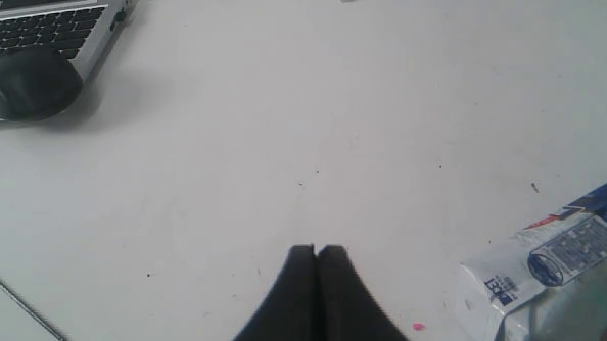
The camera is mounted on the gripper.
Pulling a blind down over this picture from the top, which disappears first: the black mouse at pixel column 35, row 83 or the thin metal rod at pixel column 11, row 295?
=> the black mouse
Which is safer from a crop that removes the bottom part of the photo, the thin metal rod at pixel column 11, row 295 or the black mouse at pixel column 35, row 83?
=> the black mouse
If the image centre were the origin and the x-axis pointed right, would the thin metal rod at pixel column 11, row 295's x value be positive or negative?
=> negative
